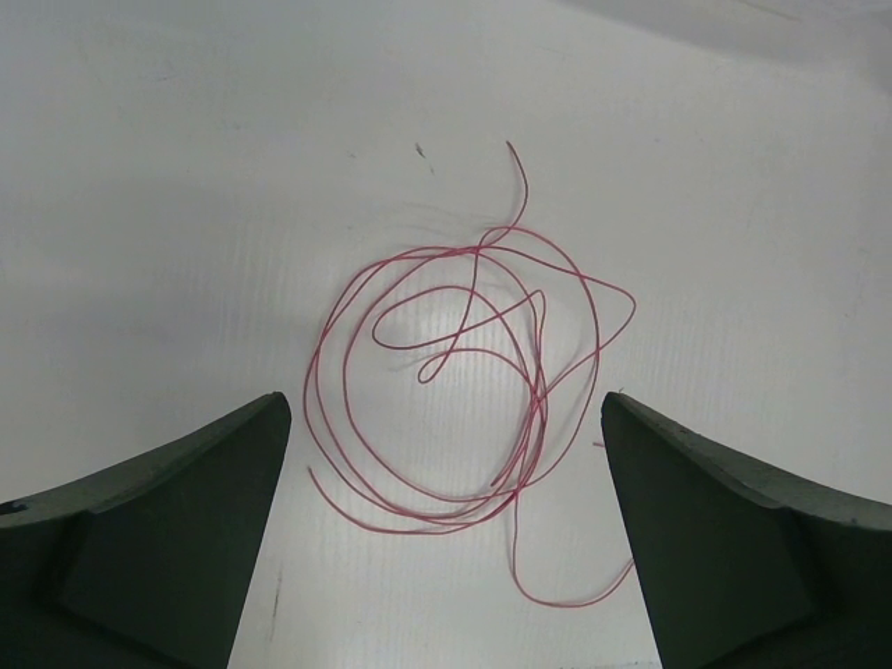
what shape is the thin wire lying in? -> loose, messy round loops
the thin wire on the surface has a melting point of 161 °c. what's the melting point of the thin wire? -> 161 °c
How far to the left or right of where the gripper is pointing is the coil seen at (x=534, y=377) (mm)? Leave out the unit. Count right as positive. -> +57
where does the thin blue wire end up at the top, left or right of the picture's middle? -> the wire's red, not blue; slightly right
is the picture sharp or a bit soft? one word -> soft
